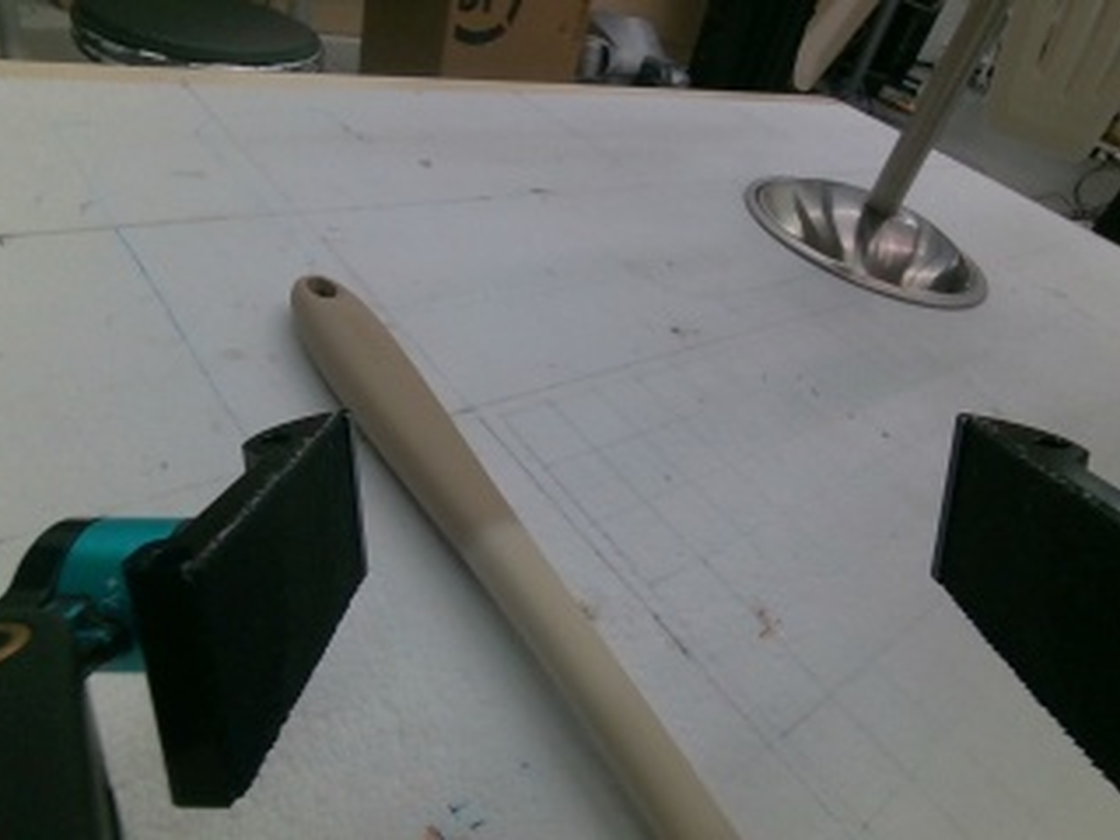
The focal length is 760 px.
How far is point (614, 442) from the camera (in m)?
0.242
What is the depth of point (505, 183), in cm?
37.1
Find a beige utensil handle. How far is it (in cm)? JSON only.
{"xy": [369, 372], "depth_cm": 21.1}
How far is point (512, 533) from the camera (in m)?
0.179
